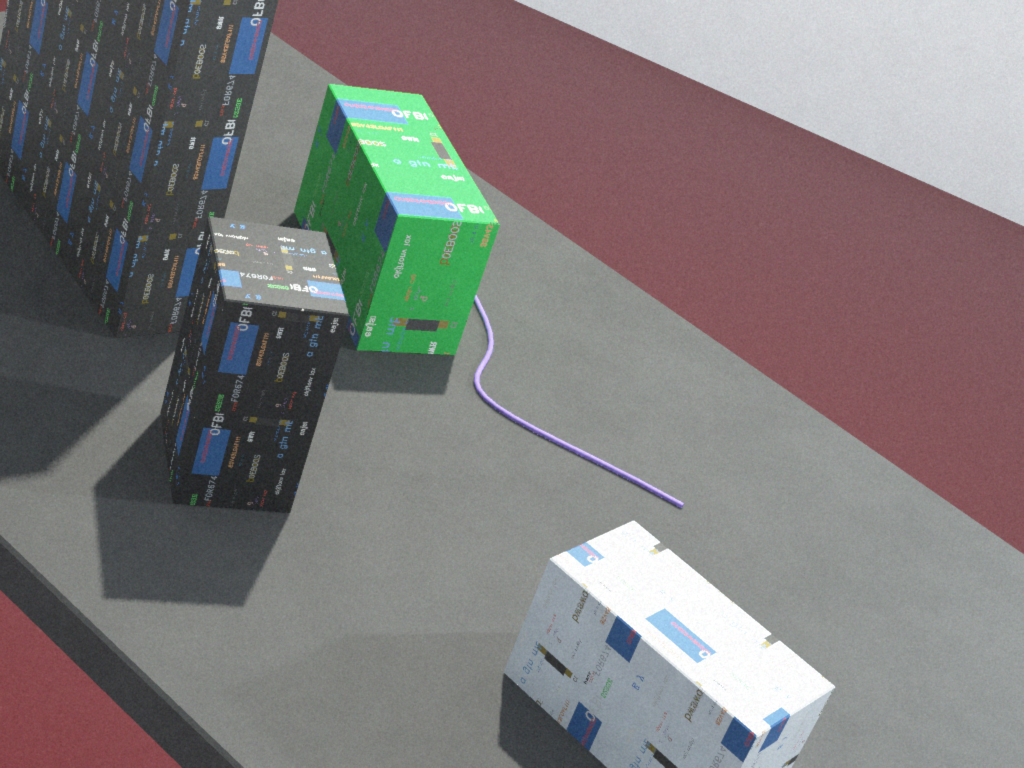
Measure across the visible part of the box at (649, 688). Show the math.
Physical size ~ 9.9 cm
Opposite edges: (594, 755), (725, 596)
Size in pixels = sqrt((725 - 594)**2 + (755 - 596)**2) = 206 px
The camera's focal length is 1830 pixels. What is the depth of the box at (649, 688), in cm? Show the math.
Depth = focal length * physical size / size in pixels = 1830 * 9.9 / 206 = 87.9 cm
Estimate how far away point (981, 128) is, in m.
3.964
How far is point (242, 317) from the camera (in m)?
0.884
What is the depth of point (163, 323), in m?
1.061
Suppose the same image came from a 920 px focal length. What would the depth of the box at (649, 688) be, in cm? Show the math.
Depth = focal length * physical size / size in pixels = 920 * 9.9 / 206 = 44.2 cm
